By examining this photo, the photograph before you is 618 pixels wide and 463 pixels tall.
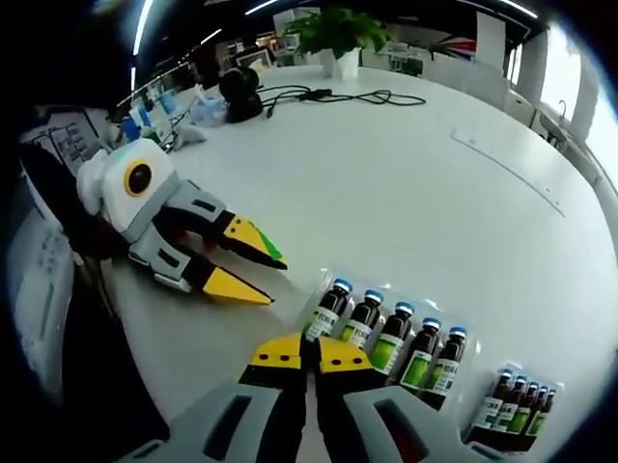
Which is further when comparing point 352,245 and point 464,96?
point 464,96

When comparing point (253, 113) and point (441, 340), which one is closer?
point (441, 340)

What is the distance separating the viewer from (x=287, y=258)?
0.610 ft

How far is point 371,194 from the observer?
221 millimetres

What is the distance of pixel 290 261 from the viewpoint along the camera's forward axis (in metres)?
0.183

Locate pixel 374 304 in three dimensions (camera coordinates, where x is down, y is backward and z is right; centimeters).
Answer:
(4.8, -13.4, 4.0)

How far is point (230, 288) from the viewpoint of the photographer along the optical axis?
5.06 inches

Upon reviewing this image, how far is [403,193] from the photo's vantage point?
0.217 meters

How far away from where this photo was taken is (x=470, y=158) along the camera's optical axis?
25.0cm

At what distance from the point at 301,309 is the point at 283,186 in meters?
0.152

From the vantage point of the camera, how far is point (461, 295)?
0.465 ft

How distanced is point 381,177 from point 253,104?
0.363m

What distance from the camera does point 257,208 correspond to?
0.748ft

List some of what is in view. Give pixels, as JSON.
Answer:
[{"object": "clear tray", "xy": [467, 365]}, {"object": "potted plant", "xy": [333, 34]}]

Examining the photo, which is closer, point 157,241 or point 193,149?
point 157,241

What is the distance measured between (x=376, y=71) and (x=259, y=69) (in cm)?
81.3

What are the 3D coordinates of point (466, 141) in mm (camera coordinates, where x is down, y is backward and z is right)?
(-183, -282, 289)

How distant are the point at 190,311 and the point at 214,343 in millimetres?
45
